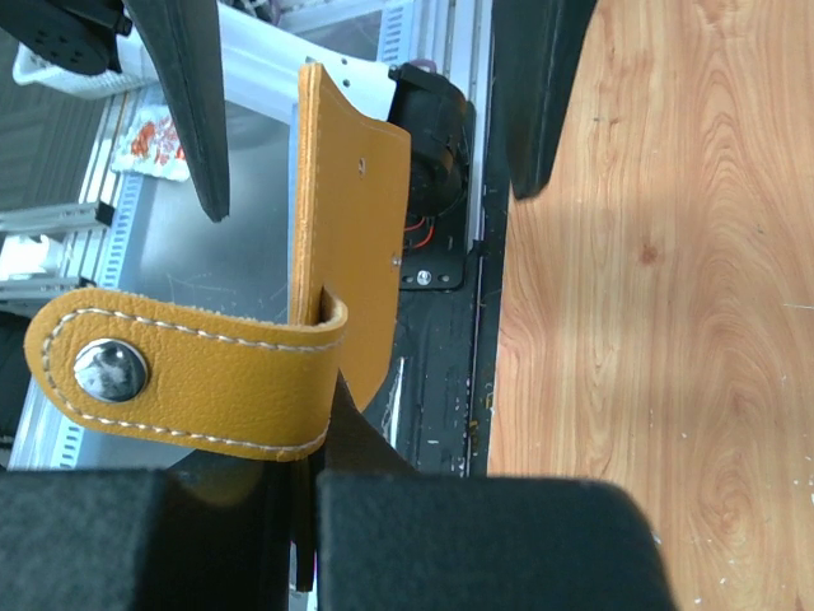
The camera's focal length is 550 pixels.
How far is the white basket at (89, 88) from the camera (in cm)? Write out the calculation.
True size ≈ 16.2 cm
Opposite edges: (14, 62), (121, 91)
Size in the image = √((121 − 14)² + (91 − 62)²) = 111 px
Depth = focal length × true size / size in the image = 550 × 16.2 / 111 = 80.3 cm
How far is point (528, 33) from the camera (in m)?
0.135
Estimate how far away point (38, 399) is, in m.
0.718
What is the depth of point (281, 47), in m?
0.392
